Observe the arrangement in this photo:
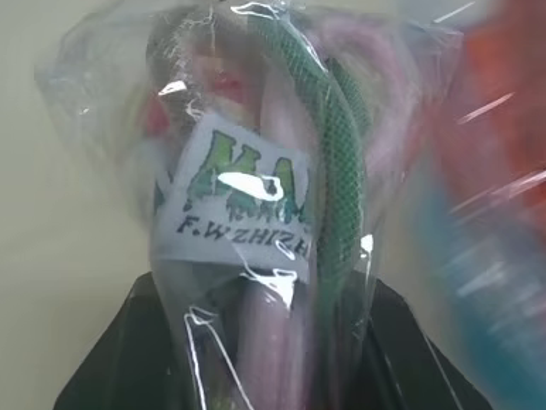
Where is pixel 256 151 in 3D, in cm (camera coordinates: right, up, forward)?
(-0.2, 0.6, 6.9)

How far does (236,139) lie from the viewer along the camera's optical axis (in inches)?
2.72

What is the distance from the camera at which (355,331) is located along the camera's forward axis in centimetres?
6.8

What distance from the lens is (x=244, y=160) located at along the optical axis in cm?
6.8

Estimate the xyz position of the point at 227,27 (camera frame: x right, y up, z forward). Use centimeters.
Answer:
(-0.7, 2.7, 8.6)

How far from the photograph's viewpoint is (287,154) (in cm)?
7.0

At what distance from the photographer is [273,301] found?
0.06 metres

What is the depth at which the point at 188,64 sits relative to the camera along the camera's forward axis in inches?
3.38

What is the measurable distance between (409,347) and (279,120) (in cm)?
3.3

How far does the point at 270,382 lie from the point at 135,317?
1.8 cm

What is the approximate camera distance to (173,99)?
0.266 feet

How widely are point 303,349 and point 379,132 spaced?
0.04 m

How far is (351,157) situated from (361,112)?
16 mm

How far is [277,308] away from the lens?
63 millimetres

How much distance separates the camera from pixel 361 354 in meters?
0.07

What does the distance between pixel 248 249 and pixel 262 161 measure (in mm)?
11

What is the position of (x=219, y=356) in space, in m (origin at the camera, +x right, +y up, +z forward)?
(-0.006, -0.017, 0.062)
